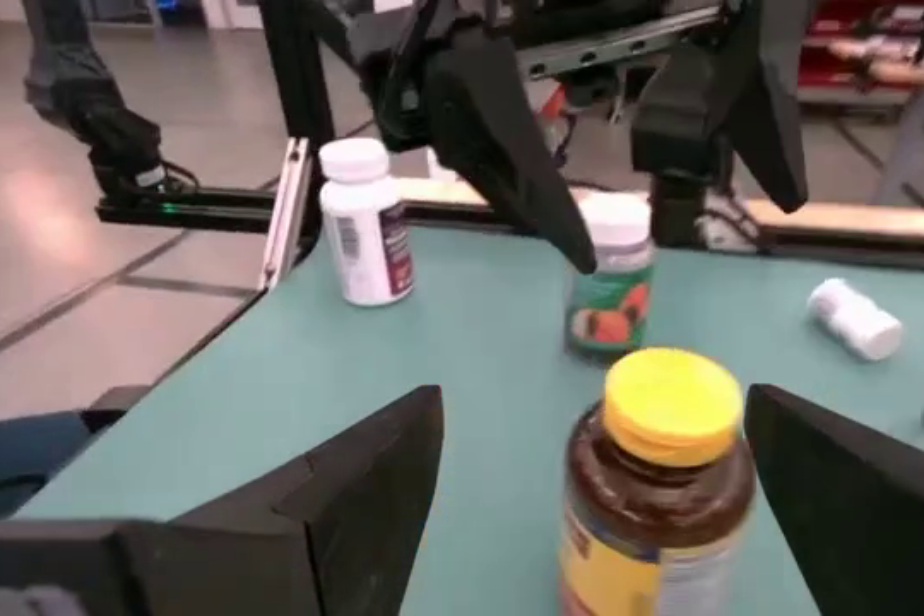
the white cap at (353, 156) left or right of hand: Left.
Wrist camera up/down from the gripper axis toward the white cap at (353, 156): Up.
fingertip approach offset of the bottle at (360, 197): 335 millimetres.
